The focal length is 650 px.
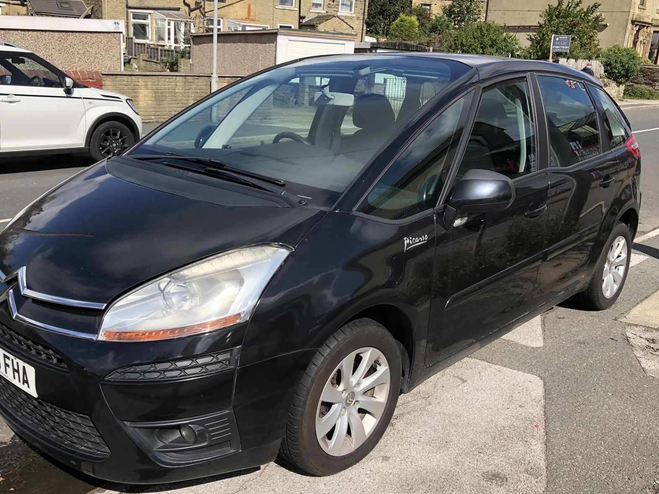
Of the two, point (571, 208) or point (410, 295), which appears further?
point (571, 208)

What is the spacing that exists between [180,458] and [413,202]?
57.4 inches

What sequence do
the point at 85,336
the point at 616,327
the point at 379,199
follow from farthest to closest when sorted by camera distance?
the point at 616,327, the point at 379,199, the point at 85,336

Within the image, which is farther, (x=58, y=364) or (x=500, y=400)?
(x=500, y=400)

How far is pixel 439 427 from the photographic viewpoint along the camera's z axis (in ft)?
10.9

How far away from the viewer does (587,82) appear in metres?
4.67

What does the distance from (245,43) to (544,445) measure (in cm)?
1932

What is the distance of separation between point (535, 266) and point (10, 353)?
9.02 feet

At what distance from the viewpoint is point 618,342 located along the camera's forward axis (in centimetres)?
453

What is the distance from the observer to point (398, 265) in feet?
9.17

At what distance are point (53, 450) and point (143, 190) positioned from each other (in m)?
1.18

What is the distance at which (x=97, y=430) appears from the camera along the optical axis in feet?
7.72

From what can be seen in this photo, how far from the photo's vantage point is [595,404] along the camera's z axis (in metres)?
3.69

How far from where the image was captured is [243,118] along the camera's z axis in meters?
3.92

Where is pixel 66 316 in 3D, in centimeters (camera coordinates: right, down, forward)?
(-95, 25, 236)

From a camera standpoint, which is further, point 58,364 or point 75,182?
point 75,182

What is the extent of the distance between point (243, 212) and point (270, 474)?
3.83 feet

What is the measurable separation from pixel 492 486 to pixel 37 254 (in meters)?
2.19

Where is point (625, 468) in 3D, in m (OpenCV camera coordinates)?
(1.41, 1.06, 3.11)

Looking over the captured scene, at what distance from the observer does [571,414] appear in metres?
3.57

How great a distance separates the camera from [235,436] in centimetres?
243

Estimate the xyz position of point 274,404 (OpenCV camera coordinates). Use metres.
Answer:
(-0.21, 0.59, 2.47)

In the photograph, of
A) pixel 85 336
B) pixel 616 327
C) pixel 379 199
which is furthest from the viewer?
pixel 616 327
